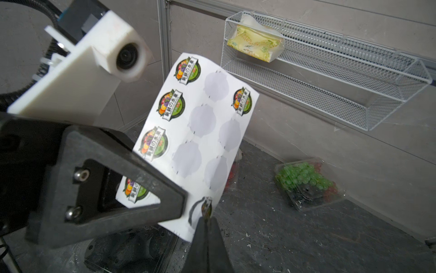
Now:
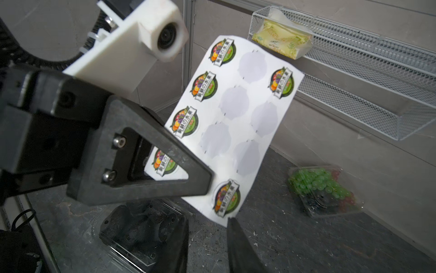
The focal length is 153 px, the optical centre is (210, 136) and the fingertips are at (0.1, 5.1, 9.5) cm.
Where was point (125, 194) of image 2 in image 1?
[93, 229]
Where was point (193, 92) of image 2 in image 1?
[160, 112]
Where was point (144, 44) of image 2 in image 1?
[102, 67]
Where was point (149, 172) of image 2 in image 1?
[121, 200]
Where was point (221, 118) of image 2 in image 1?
[191, 137]
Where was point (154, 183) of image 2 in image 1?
[125, 212]
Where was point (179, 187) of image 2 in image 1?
[151, 213]
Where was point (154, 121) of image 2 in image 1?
[121, 147]
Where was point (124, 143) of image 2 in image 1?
[87, 175]
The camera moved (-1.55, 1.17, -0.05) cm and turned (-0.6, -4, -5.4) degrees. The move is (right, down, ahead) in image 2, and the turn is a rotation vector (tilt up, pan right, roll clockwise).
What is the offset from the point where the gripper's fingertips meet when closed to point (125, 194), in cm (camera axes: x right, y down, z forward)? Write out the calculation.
Match in image 1: (93, 229)
Lens distortion: small
Without the rotation = (93, 229) rotated by (0.6, 4, 5.4) degrees = (102, 212)
Disparity in x = 102 - 125 = -23 px
Pixels from centre = 102 - 210 = -108 px
Depth = (focal length * move right - pixels from centre * move ahead) / disparity = (153 * (-1.55) - (-108) * (-0.05)) / (-23) = (-237.15 - 5.4) / (-23) = -242.55 / (-23) = 10.5 cm
Right of the camera: about -5.8 cm
Down from the camera: about 3.7 cm
From the fingertips = (right, down, depth) - fingertips = (-5.8, 3.7, 10.5) - (0.1, 5.1, 9.5) = (-5.9, -1.4, 1.0) cm
If I closed now, would that point be between the fingertips? no
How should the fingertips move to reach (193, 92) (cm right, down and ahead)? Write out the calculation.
Match in image 1: (160, 112)
Lens distortion: small
Without the rotation = (160, 112) rotated by (0.6, 4, 5.4) degrees = (174, 107)
Disparity in x = 174 - 193 = -19 px
Pixels from centre = 174 - 210 = -36 px
Depth = (focal length * move right - pixels from centre * move ahead) / disparity = (153 * (-1.55) - (-36) * (-0.05)) / (-19) = (-237.15 - 1.8) / (-19) = -238.95 / (-19) = 12.6 cm
Right of the camera: about -1.3 cm
Down from the camera: about -3.4 cm
From the fingertips = (right, down, depth) - fingertips = (-1.3, -3.4, 12.6) - (0.1, 5.1, 9.5) = (-1.4, -8.5, 3.1) cm
If I closed now, would that point be between the fingertips? no
